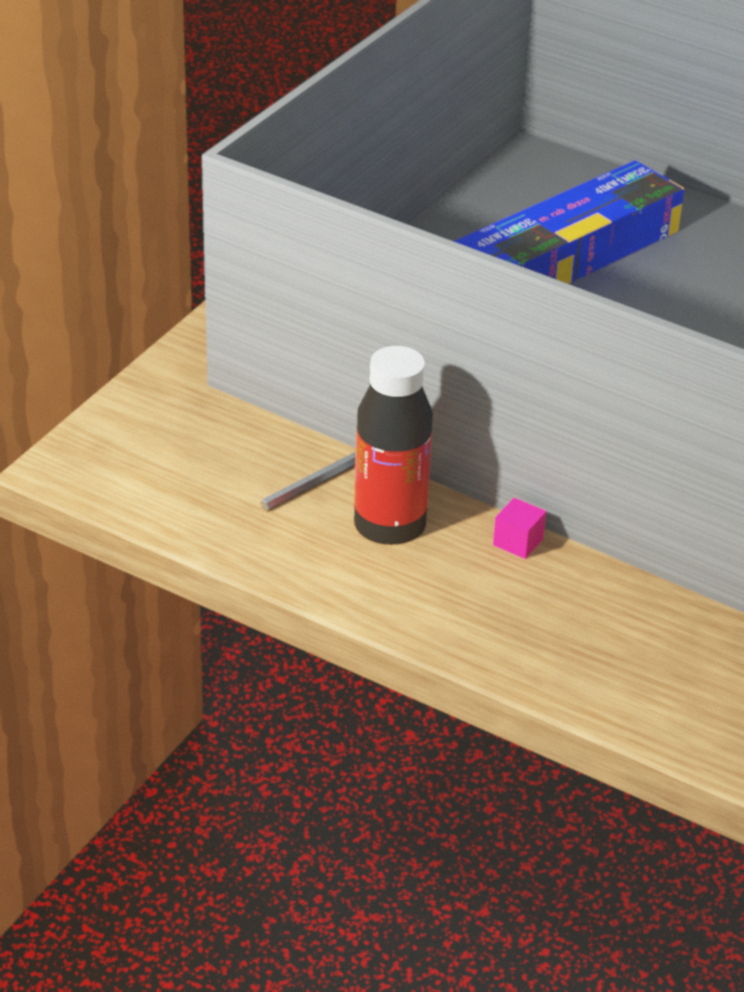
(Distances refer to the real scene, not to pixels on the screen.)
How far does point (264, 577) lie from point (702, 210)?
1.655ft

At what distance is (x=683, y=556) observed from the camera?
4.053ft

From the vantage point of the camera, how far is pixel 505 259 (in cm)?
143.5

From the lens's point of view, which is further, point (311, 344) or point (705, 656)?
point (311, 344)

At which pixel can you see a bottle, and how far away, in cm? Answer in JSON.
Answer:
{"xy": [393, 449], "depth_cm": 122.3}

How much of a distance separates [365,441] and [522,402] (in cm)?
9.4

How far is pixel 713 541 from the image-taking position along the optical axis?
47.88 inches

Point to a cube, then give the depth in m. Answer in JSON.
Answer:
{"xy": [519, 528], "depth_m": 1.251}

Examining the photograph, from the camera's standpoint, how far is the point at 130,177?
190.9cm

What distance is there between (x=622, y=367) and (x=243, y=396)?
0.943 feet

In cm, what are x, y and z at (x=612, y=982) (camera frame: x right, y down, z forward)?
(24.4, 49.3, 218.3)

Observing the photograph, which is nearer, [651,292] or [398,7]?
[651,292]

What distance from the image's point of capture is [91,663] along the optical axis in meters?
2.168

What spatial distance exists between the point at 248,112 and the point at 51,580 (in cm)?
163.3

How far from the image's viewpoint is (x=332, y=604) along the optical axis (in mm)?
1228

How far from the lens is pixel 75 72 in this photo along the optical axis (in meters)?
1.777

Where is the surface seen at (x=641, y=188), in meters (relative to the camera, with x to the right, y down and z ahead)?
(0.189, -0.215, 1.509)

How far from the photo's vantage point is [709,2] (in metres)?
1.490
